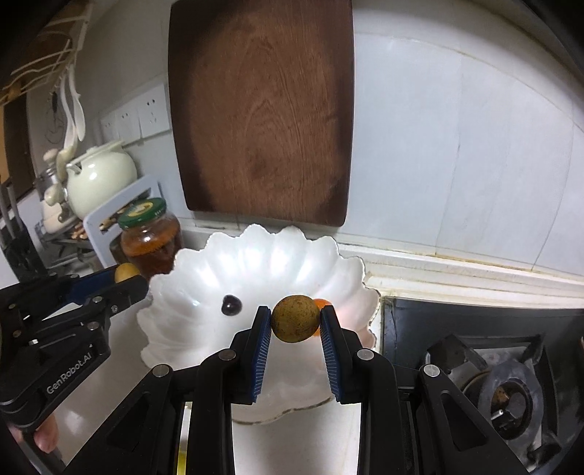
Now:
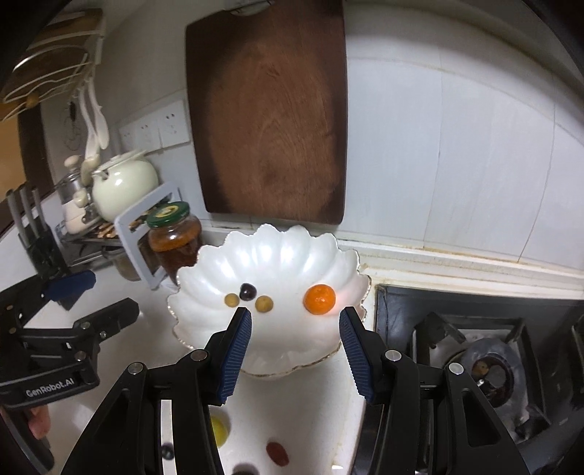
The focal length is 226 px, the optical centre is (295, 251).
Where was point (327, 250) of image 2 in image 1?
[326, 256]
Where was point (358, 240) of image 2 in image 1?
[362, 245]
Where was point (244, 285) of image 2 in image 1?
[227, 297]
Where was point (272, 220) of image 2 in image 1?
[261, 220]
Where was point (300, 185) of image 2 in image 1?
[294, 179]
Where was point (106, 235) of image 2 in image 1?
[79, 235]
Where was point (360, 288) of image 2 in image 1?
[365, 304]
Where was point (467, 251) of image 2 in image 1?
[482, 259]
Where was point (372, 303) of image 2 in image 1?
[379, 320]
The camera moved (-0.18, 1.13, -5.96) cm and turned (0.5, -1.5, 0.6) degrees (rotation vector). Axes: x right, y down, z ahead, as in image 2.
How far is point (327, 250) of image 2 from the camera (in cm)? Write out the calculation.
In image 1: (326, 256)
Lens distortion: small
With the camera's turn undone = (326, 256) rotated by (-0.5, 1.5, -0.6) degrees = (332, 258)
Disparity in y = 258 − 250 = 8 px, too small to triangulate
Depth by eye ≈ 37.9 cm
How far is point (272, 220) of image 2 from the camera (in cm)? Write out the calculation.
In image 1: (261, 220)
Lens distortion: small
With the camera's turn undone = (261, 220) rotated by (-0.5, 1.5, -0.6) degrees = (267, 222)
Disparity in x = 267 − 272 = -5 px, too small to triangulate
Depth by eye ≈ 42.9 cm
